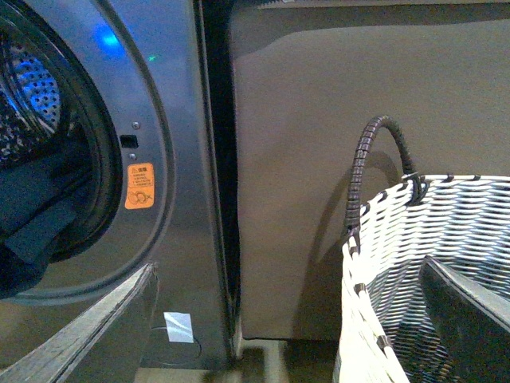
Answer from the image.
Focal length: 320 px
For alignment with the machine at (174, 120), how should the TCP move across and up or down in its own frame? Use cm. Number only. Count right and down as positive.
[-8.7, 2.2]
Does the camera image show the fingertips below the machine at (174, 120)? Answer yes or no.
Yes
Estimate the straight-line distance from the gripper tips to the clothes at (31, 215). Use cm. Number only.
38.0
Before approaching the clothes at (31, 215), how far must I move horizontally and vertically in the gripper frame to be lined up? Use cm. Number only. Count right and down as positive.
[-27.1, 13.5]
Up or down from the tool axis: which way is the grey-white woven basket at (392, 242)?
down
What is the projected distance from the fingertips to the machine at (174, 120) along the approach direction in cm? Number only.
22.8
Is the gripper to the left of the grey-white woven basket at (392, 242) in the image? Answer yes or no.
Yes
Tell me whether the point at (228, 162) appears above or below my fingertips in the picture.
Above
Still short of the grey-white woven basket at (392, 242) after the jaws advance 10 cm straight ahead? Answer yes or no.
Yes
